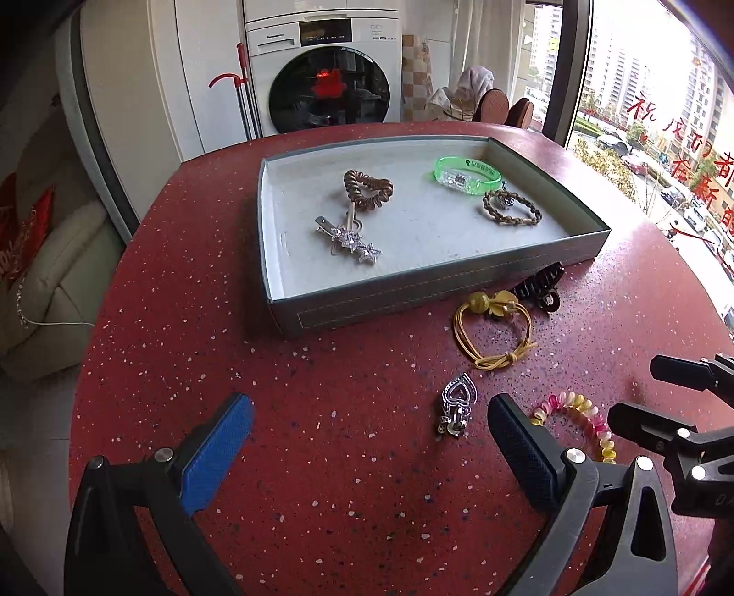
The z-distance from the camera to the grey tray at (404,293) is 159 mm.
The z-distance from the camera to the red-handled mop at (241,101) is 652 mm.
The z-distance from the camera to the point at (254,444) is 127 mm.
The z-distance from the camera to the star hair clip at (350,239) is 200 mm.
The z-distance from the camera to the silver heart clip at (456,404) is 132 mm.
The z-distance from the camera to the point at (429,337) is 164 mm.
